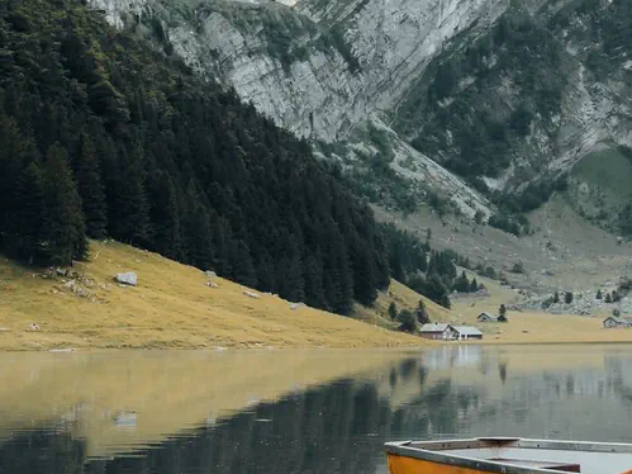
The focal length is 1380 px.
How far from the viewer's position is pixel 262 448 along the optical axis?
3085 centimetres

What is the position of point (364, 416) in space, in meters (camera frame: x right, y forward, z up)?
(1.49, 41.13, -5.32)

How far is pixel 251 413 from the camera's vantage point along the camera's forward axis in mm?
41188

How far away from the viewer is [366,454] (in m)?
29.6

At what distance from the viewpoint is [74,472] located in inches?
1020

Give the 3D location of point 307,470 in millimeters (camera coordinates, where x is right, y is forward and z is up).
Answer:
(-127, 26485, -4447)

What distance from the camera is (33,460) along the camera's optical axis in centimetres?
2791

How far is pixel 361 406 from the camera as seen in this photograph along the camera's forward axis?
150 feet

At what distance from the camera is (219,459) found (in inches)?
1115

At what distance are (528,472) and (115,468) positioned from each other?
1222 cm

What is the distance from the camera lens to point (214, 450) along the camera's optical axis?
30.2 meters

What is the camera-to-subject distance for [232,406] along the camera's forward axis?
44.5 metres

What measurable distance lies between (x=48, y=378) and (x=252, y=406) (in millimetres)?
19889

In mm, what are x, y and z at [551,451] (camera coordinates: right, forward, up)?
(3541, 20489, -3210)
